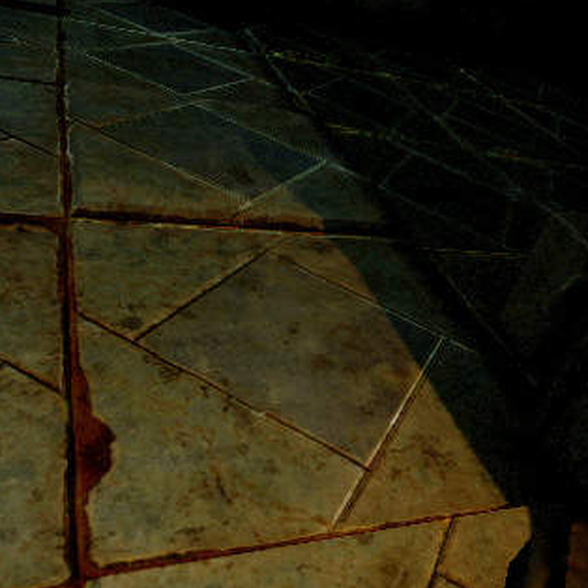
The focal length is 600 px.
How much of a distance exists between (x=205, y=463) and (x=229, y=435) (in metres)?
0.08

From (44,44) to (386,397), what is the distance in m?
2.09

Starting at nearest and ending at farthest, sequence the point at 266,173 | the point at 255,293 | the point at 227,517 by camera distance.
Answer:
the point at 227,517 < the point at 255,293 < the point at 266,173

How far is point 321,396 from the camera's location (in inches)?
46.5

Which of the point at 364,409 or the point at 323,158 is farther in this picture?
the point at 323,158

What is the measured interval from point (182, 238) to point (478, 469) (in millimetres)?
880

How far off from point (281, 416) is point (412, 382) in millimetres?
329

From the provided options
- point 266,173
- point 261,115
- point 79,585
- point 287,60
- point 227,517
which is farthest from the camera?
point 287,60

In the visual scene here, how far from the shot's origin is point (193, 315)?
1.29 meters

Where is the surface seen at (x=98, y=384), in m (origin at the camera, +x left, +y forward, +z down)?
(0.34, 1.07, 0.16)

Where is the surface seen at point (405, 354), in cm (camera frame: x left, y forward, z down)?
(-26, 136, 14)

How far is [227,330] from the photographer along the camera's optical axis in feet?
4.17

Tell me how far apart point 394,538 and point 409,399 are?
1.21ft

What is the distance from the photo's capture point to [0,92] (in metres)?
1.96

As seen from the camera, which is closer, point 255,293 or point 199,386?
point 199,386

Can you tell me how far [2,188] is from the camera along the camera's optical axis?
4.93 feet

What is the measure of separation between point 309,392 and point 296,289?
35 cm

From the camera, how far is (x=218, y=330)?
127 centimetres

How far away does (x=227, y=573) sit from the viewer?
0.81m

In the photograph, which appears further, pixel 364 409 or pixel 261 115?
pixel 261 115

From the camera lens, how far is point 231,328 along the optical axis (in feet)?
4.20

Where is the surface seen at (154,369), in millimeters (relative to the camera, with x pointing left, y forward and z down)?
(259, 1129, 142)

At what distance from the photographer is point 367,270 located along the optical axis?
1.62 meters
